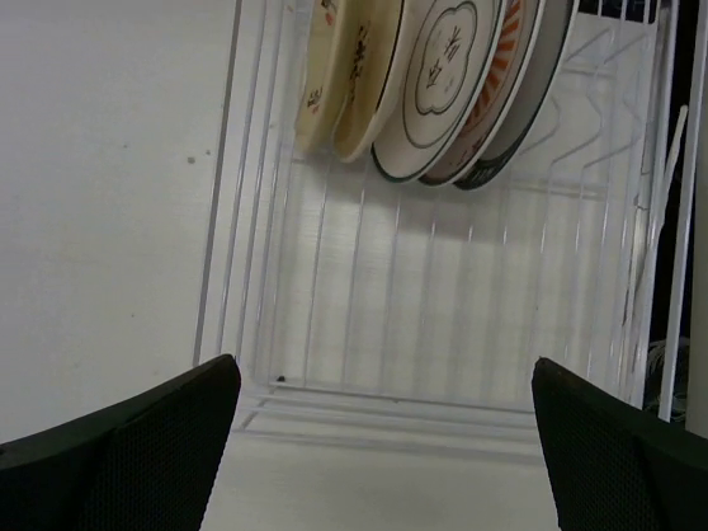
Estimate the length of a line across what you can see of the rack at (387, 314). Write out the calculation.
Physical span ≈ 38.7 cm
Opposite edges: (213, 199), (655, 237)
Span in the image = √((655 − 213)² + (237 − 199)²) = 444 px
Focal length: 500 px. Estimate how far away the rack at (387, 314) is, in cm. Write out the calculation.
Distance = focal length × physical span / span in the image = 500 × 38.7 / 444 = 43.6 cm
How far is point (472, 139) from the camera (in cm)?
31.1
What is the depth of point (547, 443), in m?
0.13
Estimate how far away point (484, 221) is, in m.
0.43
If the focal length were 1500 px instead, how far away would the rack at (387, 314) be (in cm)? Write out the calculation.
Distance = focal length × physical span / span in the image = 1500 × 38.7 / 444 = 130.7 cm
